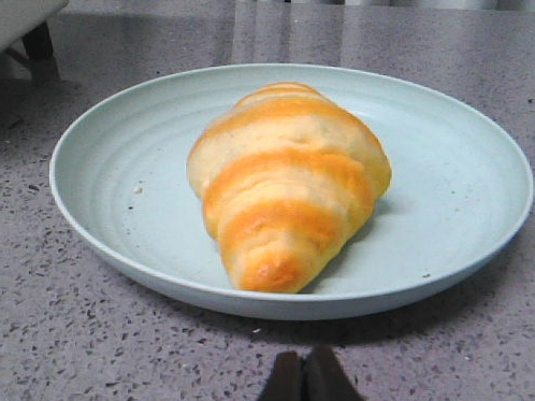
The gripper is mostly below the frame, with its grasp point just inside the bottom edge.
**Question:** Please give the three-axis offset from the jaws to the golden-orange striped bread.
**Answer:** 0.8 centimetres to the left, 2.5 centimetres up, 9.2 centimetres forward.

**Question:** L/R offset to the pale green plate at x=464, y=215 from the tips?
**Answer:** 7.3 centimetres to the right.

**Question:** Looking at this photo, what's the depth of the pale green plate?
**Answer:** 23.9 centimetres.

